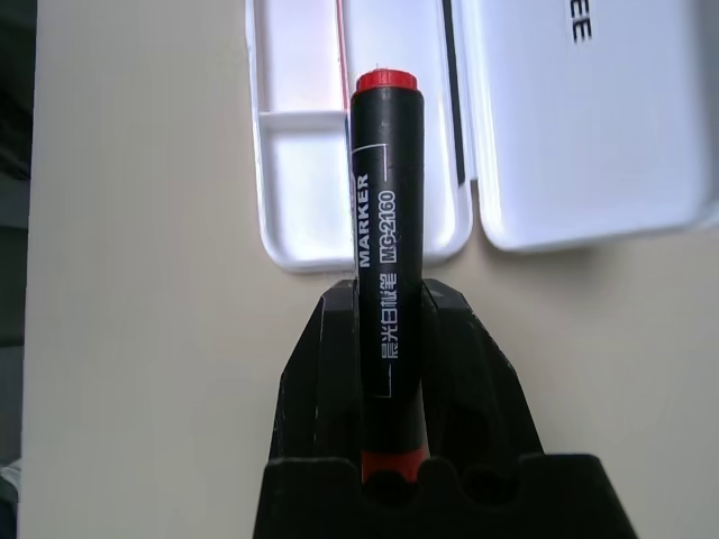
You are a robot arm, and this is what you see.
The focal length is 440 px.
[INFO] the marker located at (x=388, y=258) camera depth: 0.108 meters.
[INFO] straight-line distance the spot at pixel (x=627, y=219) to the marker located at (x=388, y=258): 0.083 meters.
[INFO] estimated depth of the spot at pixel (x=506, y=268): 0.199 meters.
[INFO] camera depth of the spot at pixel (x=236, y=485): 0.179 meters.
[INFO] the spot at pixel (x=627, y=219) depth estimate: 0.137 meters.
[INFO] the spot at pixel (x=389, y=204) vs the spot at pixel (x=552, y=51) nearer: The spot at pixel (x=389, y=204).
